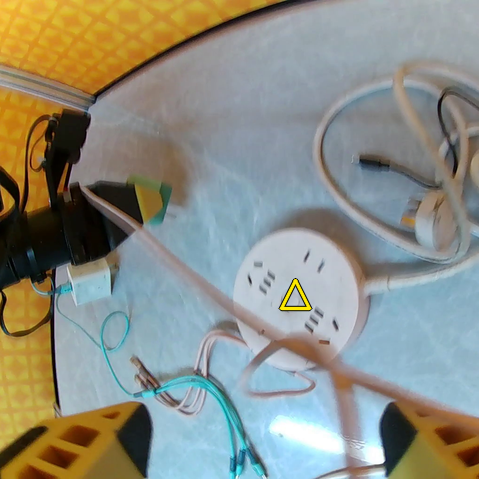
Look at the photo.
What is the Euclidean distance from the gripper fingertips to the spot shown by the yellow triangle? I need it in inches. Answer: Roughly 5.2 in
